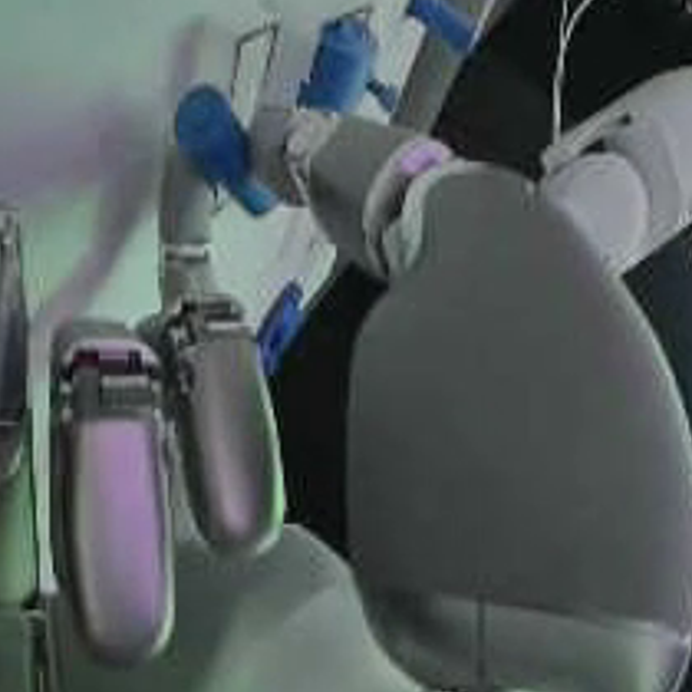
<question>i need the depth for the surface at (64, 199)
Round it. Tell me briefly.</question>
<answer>I'd estimate 0.09 m.</answer>
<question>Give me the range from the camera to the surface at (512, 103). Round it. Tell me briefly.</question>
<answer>2.07 m, roughly.</answer>
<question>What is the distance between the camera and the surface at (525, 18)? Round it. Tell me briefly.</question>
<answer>2.39 m from the camera.</answer>
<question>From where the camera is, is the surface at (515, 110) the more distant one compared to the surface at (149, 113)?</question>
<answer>yes</answer>
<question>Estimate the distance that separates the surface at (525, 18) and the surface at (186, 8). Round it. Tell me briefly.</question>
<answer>3.03 m or so.</answer>
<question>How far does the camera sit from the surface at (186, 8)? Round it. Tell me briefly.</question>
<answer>About 0.09 m from the camera.</answer>
